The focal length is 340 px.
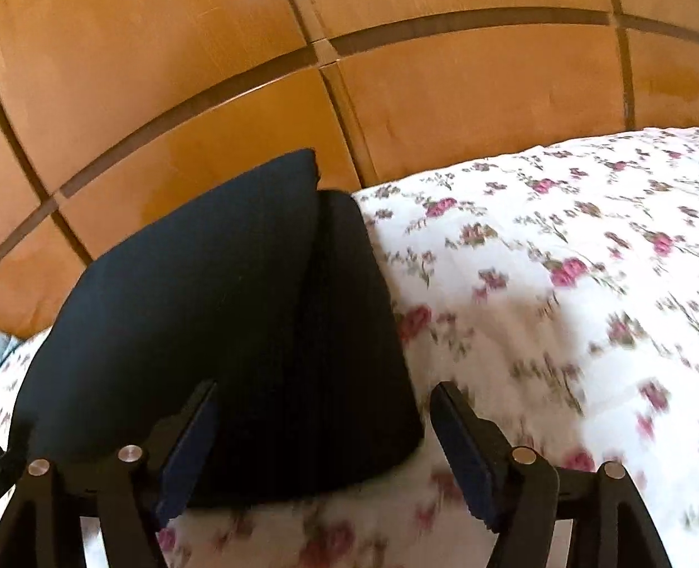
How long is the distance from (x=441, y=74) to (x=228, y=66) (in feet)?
0.643

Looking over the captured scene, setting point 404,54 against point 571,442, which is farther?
point 404,54

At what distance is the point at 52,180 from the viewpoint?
0.931 ft

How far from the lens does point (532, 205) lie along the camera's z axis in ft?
0.732

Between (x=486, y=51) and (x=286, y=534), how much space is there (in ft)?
1.266

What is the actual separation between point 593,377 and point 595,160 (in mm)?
233

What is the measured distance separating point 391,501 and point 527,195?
230mm

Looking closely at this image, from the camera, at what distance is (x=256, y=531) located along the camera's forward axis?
114 mm

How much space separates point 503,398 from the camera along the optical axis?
0.133m

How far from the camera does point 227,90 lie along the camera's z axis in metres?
0.266

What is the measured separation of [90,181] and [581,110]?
56.2 centimetres

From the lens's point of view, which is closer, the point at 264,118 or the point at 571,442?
the point at 571,442

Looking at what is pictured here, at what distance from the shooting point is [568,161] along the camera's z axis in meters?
0.258

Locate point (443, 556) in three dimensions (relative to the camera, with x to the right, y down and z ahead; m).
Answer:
(0.036, 0.097, 0.091)

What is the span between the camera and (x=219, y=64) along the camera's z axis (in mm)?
249

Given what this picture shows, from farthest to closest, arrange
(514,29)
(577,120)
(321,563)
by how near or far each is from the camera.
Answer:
(577,120)
(514,29)
(321,563)

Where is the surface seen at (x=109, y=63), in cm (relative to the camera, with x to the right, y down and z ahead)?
(-23.2, -22.2, 22.3)

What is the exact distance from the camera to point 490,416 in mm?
129

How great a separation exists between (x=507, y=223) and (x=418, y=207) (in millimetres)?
75

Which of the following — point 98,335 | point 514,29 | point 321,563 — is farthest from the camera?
point 514,29

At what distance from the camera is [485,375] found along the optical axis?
0.144 m

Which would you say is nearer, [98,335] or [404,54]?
[98,335]

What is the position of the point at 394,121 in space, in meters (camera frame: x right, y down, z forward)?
(0.045, -0.153, 0.296)
